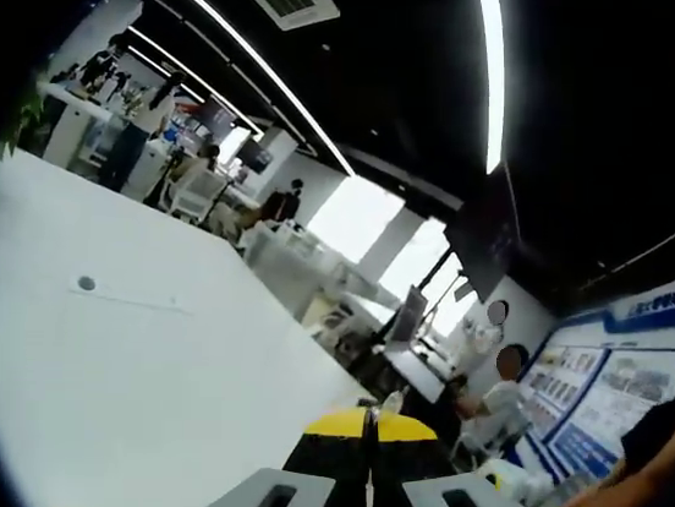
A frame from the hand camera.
Camera distance of point (318, 207)?
approximately 5.85 m
Identify the one closer to the camera: point (228, 239) or point (269, 83).
point (228, 239)
Which is more close to camera, point (479, 82) or point (257, 251)?
point (257, 251)
How far is point (431, 256) beyond point (517, 481) as seen from the camera?
approximately 4.58 m
What's the length of the vector from point (431, 256) to point (479, 82)?
approximately 3.45 m
